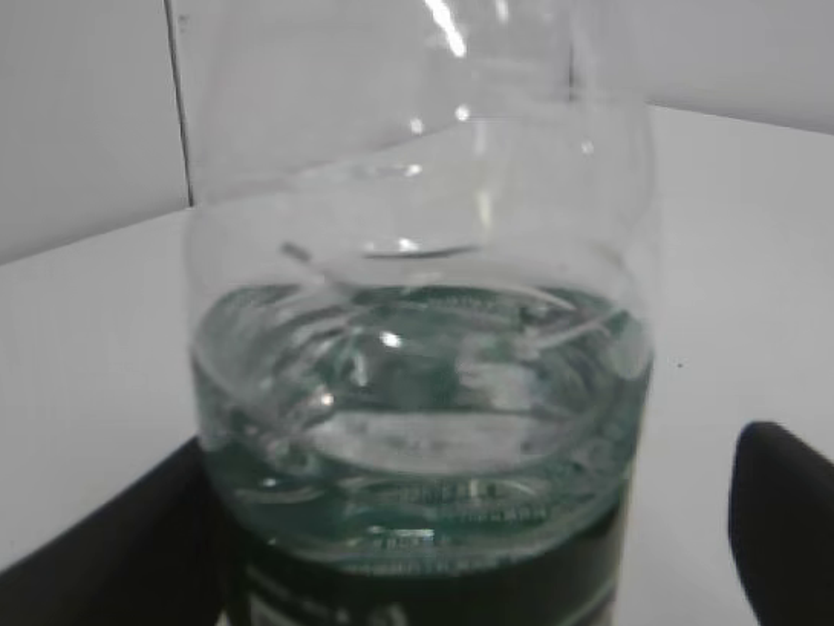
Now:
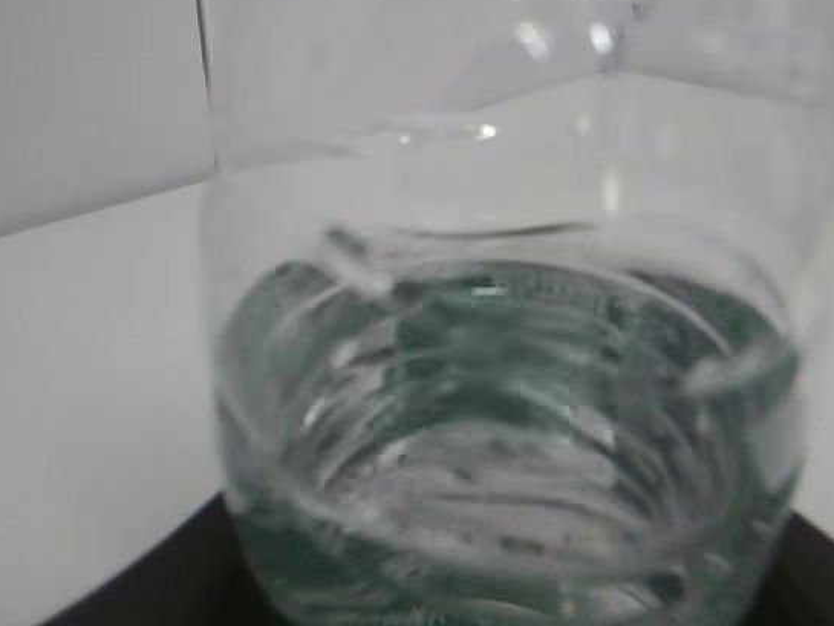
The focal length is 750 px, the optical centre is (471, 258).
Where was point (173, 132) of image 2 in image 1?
[143, 166]
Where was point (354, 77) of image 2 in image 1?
[316, 108]
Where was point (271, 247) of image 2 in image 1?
[241, 272]
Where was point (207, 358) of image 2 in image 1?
[185, 378]
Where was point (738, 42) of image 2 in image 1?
[680, 63]
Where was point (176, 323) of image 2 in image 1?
[154, 346]
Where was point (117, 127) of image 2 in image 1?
[89, 164]
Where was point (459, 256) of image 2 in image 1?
[419, 274]
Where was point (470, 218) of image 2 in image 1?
[429, 238]
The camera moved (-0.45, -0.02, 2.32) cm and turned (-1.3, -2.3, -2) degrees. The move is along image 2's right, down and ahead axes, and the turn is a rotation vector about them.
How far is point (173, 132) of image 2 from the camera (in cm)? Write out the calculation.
Same point in image 1: (143, 166)
Lens distortion: small
Without the rotation = (143, 166) rotated by (1.3, 2.3, 2) degrees = (181, 140)
Shift in x = 181 − 173 = 8 px, too small to triangulate
Depth ≈ 35.9 cm
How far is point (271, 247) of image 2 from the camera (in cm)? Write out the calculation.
Same point in image 1: (241, 272)
Lens distortion: small
Without the rotation = (241, 272) rotated by (1.3, 2.3, 2) degrees = (274, 247)
Shift in x = 274 − 271 = 3 px, too small to triangulate
Depth ≈ 30.8 cm
